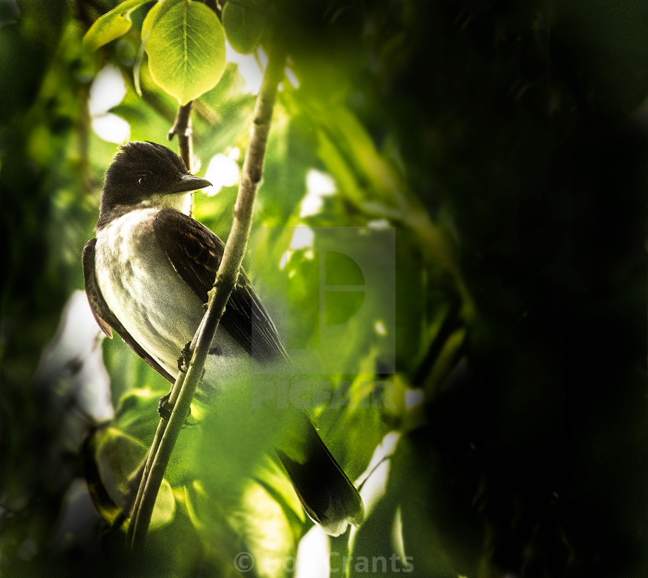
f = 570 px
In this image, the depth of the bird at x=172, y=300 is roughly 25 centimeters.
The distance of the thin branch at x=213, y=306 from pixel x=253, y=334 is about 2 centimeters.
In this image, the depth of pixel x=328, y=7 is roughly 24 centimeters.
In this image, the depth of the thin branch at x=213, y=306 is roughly 23 centimeters.
